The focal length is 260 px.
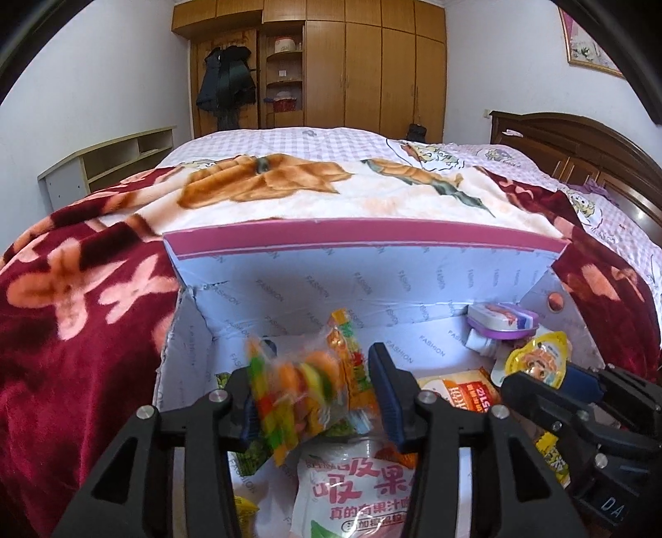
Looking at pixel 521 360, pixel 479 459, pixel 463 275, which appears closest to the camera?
pixel 479 459

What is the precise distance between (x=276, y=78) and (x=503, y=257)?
3296 mm

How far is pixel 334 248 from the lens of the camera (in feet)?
0.402

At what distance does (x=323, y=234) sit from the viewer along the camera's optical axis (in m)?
0.115

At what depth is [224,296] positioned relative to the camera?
0.136 m

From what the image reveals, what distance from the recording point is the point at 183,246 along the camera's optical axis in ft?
0.350

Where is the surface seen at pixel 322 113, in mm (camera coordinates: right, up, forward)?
(31, 1770, 2225)

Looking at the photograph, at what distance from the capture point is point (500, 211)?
0.443 meters

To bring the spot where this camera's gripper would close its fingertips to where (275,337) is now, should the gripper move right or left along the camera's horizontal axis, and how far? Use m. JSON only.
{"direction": "left", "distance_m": 0.030}

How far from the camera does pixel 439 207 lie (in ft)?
1.343

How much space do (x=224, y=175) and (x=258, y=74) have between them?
294.5cm

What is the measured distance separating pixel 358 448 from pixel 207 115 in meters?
3.553

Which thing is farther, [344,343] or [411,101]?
[411,101]

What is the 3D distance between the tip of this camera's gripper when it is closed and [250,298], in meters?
0.049

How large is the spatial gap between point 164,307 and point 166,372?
98 mm

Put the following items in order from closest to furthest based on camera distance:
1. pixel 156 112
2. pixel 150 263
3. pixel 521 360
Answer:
pixel 521 360 → pixel 150 263 → pixel 156 112

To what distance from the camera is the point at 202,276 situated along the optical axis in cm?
12.3

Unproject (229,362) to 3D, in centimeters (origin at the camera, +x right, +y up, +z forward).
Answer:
(-5.9, -5.2, 15.3)

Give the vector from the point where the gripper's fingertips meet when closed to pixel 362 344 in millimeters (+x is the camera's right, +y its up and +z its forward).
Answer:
(29, -7, 37)

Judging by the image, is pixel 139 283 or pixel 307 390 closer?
pixel 307 390

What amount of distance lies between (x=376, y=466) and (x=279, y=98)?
3.168 metres

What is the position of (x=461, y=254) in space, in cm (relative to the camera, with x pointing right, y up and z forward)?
(8.5, 1.7, 13.4)

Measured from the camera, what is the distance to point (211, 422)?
6.4 cm

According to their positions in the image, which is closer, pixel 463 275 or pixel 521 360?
pixel 521 360

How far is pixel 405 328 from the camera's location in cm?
17.7

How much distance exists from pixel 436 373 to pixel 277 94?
321.5 cm

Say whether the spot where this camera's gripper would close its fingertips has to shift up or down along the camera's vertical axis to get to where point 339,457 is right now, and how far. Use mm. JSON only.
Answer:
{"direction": "down", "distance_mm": 44}
